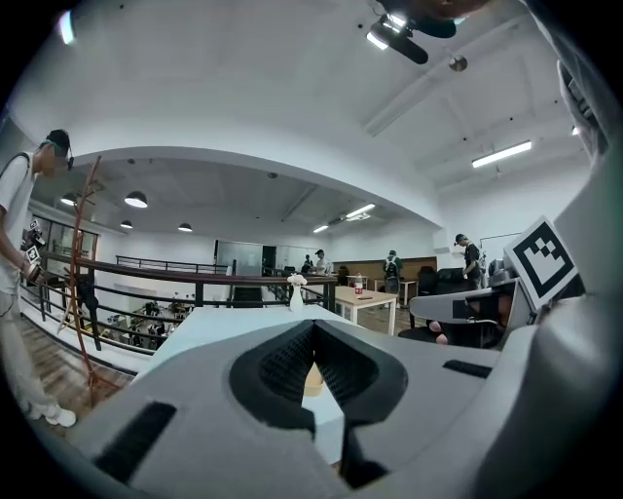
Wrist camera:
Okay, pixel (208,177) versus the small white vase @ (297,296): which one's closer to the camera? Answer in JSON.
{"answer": "small white vase @ (297,296)"}
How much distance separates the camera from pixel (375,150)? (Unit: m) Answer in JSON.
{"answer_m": 2.16}
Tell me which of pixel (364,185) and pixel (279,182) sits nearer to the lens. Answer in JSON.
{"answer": "pixel (364,185)"}
